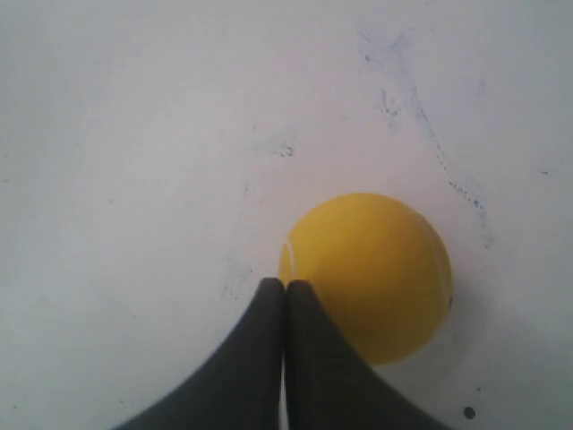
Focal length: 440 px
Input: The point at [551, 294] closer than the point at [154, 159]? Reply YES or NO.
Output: YES
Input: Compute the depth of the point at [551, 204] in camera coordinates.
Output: Close to 7.2 in.
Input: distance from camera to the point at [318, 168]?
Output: 7.8 in or so.
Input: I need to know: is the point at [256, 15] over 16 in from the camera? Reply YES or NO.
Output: NO
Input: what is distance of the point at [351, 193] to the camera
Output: Roughly 7.3 in.
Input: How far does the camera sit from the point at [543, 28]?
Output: 7.7 in from the camera.
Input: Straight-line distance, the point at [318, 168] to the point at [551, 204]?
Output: Roughly 3.8 in in a straight line.
